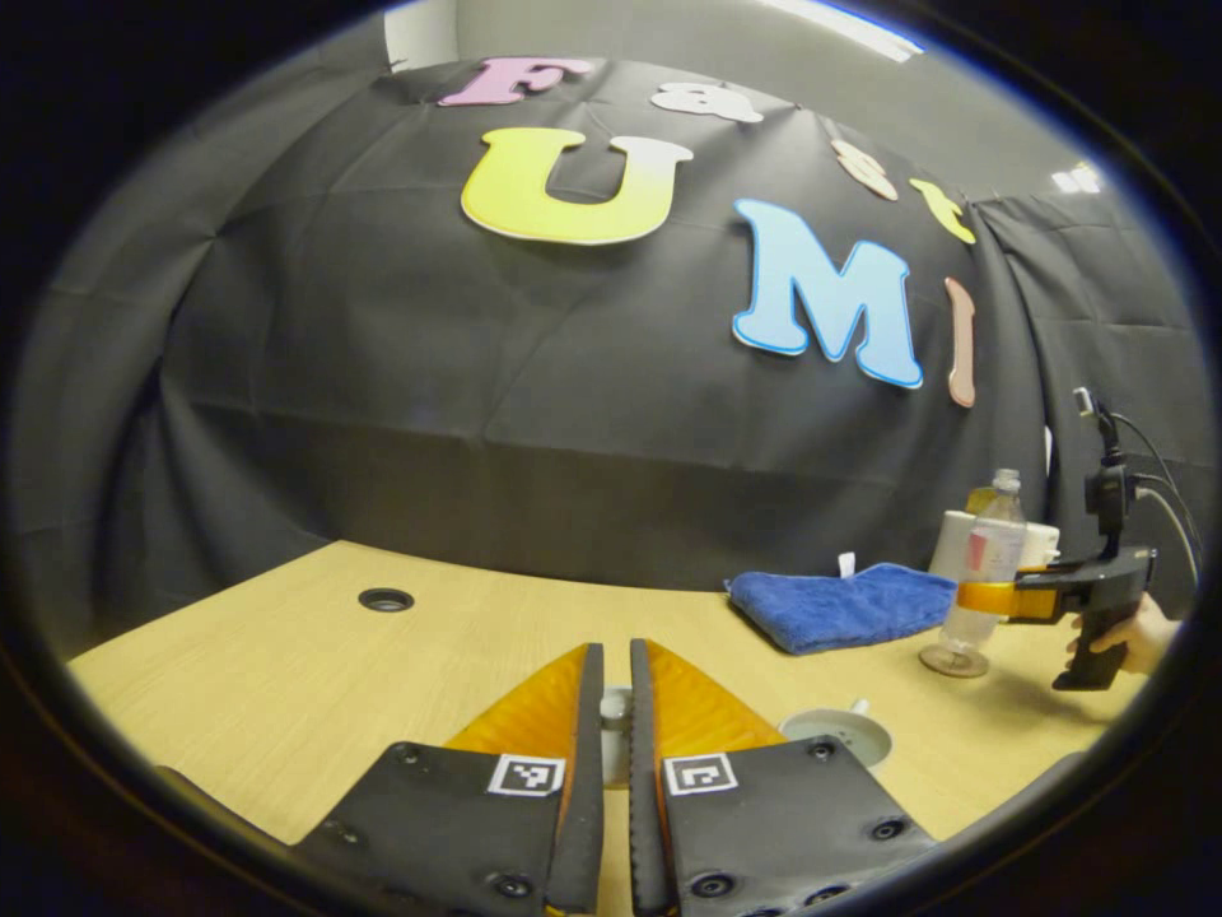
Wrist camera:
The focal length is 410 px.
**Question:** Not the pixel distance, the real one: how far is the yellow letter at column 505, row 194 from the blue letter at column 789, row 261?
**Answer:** 45.9 cm

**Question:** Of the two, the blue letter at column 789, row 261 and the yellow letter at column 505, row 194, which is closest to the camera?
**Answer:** the yellow letter

